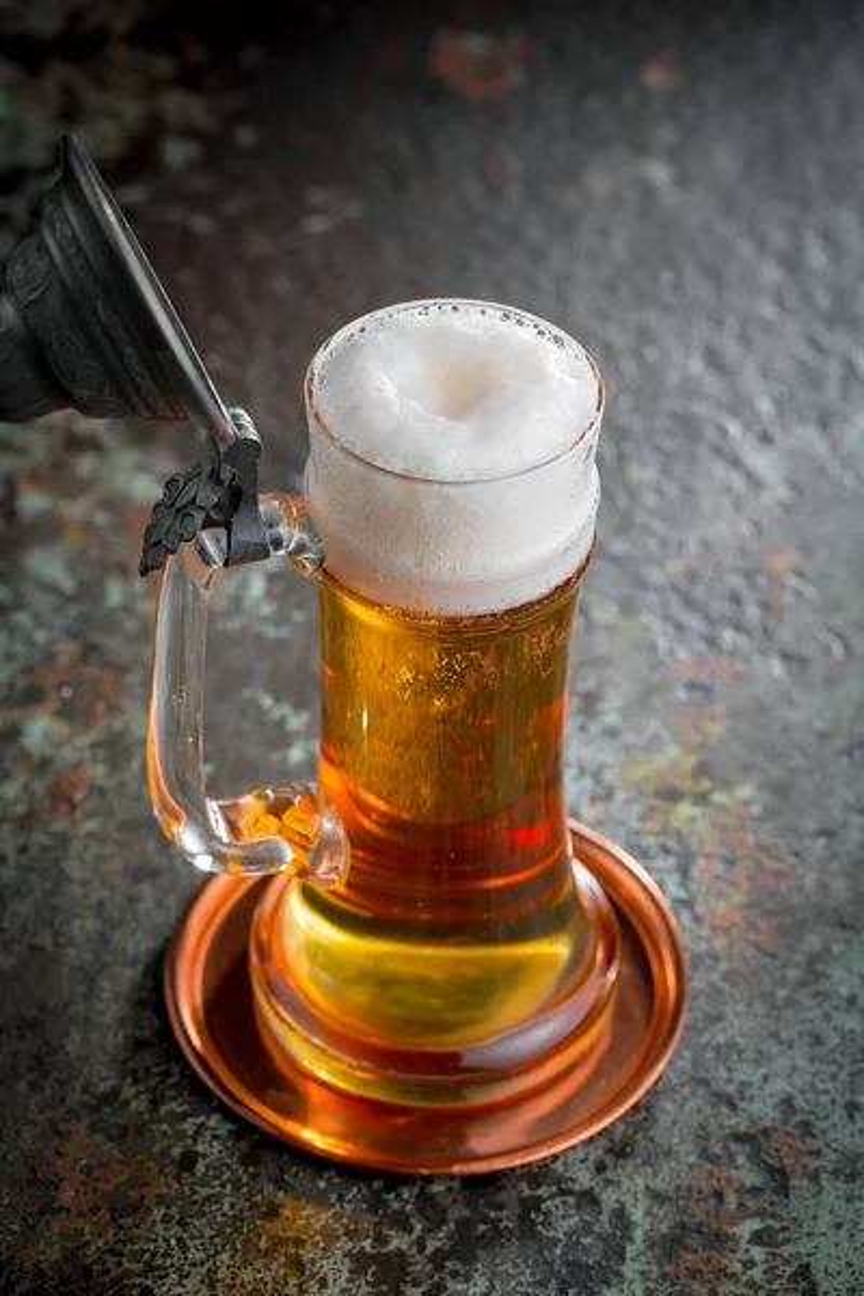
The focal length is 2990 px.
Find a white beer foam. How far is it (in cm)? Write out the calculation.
Location: (454, 456)
Edges: (435, 303), (471, 612)
Span in pixels = sqrt((471 - 435)**2 + (612 - 303)**2) = 311 px
True span ~ 7.2 cm
Distance = focal length * true span / span in pixels = 2990 * 7.2 / 311 = 69.2 cm
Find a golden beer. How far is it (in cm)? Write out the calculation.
Location: (435, 854)
Edges: (409, 1096), (465, 616)
Span in pixels = sqrt((465 - 409)**2 + (1096 - 616)**2) = 483 px
True span ~ 12.1 cm
Distance = focal length * true span / span in pixels = 2990 * 12.1 / 483 = 74.9 cm
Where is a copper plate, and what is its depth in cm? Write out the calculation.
Location: (424, 1128)
Edges: (182, 1046), (679, 1033)
Span in pixels = sqrt((679 - 182)**2 + (1046 - 1033)**2) = 497 px
True span ~ 12.9 cm
Distance = focal length * true span / span in pixels = 2990 * 12.9 / 497 = 77.6 cm
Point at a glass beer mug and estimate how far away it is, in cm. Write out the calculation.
Location: (415, 722)
Edges: (409, 1104), (435, 307)
Span in pixels = sqrt((435 - 409)**2 + (1104 - 307)**2) = 797 px
True span ~ 19.4 cm
Distance = focal length * true span / span in pixels = 2990 * 19.4 / 797 = 72.8 cm
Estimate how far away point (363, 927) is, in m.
0.763
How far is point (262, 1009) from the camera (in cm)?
79.0
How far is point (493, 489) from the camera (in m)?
0.681
